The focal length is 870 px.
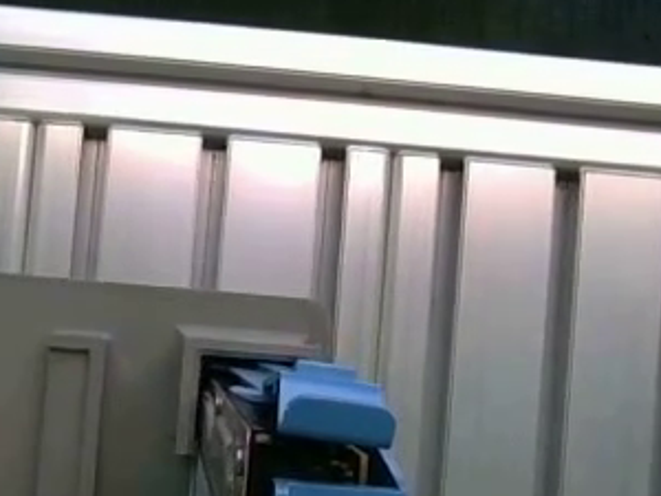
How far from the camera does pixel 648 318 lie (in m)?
0.31

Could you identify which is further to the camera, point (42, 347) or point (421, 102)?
point (421, 102)

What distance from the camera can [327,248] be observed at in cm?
29.6

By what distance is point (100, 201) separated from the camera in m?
0.28

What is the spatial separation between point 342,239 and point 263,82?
0.193ft

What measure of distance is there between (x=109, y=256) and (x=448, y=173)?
119mm

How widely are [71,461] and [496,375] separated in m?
0.14

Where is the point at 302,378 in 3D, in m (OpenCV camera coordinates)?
(-0.004, 0.020, 0.135)

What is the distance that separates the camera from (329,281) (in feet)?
0.97

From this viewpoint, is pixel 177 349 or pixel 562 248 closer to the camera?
pixel 177 349

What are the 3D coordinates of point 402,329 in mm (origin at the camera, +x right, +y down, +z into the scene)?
(23, 27, 296)

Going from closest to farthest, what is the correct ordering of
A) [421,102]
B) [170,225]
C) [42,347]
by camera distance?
[42,347] → [170,225] → [421,102]

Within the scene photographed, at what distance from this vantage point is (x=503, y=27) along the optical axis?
1.19 meters

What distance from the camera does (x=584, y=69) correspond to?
1.029 feet

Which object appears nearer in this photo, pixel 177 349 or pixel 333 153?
pixel 177 349

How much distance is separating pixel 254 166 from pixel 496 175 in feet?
0.27

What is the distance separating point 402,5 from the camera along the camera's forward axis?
1.17 m

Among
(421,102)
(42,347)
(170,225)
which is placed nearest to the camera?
(42,347)

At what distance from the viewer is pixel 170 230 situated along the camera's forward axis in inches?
11.21

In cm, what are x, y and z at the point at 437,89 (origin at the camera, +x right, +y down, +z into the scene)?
(3.5, -5.3, 30.3)

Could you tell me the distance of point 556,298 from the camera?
0.31 m

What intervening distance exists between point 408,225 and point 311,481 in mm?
177

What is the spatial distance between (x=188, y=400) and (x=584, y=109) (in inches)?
6.62
